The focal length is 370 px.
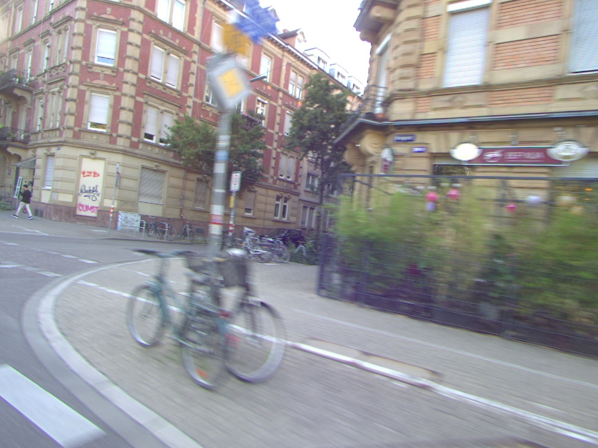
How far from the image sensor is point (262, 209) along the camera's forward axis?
3095 cm

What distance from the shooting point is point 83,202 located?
21696mm

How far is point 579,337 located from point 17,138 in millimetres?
30282

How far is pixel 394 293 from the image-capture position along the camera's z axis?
673 centimetres

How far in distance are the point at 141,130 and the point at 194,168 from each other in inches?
145

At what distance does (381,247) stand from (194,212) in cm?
2081

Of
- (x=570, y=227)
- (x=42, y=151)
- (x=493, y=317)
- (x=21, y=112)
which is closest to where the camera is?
(x=570, y=227)

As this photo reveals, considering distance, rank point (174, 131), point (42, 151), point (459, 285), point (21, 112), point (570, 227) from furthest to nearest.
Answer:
1. point (21, 112)
2. point (42, 151)
3. point (174, 131)
4. point (459, 285)
5. point (570, 227)

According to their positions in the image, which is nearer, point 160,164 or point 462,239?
point 462,239

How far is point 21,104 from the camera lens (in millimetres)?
26962

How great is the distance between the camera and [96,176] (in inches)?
857

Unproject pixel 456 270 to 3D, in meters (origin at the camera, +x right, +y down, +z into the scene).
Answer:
(2.75, 0.78, 6.25)

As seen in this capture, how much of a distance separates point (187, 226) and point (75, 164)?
6983 mm

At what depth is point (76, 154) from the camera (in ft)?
70.5

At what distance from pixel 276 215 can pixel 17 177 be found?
18582mm

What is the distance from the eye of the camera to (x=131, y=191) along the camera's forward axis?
22287 millimetres

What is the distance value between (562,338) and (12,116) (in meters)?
34.5

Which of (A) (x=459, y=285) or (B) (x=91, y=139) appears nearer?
(A) (x=459, y=285)

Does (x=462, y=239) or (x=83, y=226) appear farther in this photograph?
(x=83, y=226)

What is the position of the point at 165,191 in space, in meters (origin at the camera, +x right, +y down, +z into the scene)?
(-8.45, -1.95, 24.01)

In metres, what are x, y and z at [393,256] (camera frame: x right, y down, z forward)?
(1.79, 0.59, 6.83)

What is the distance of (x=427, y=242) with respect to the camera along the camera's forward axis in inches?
280

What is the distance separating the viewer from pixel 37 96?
24.9 metres
